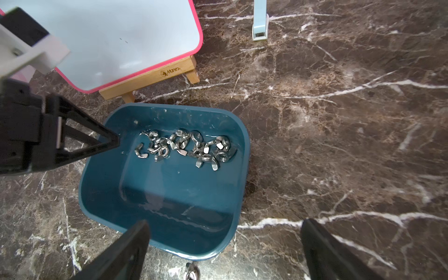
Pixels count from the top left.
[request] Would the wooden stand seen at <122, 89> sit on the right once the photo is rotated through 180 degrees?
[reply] Yes.
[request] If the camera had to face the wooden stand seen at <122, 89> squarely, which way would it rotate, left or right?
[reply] Left.
